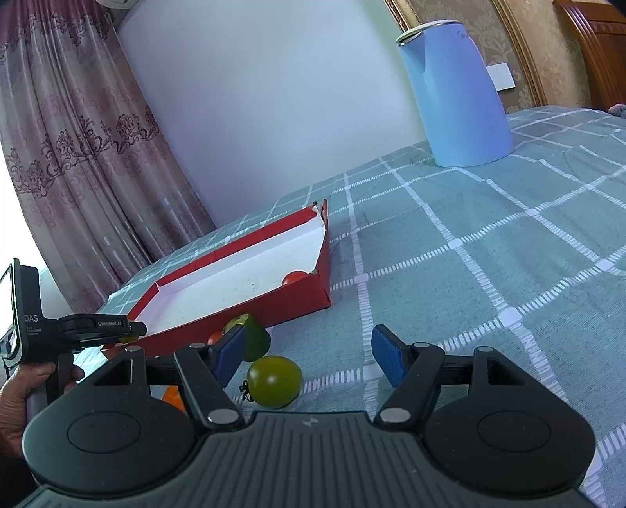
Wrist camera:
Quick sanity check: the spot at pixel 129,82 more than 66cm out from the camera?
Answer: Yes.
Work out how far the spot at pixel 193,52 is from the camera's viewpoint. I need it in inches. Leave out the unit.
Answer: 40.3
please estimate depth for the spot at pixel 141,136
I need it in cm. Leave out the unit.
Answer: 121.6
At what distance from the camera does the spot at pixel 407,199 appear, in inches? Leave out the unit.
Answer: 14.5
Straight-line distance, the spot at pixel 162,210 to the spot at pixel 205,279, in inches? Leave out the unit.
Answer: 41.9
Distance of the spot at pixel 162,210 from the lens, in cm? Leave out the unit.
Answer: 130.2
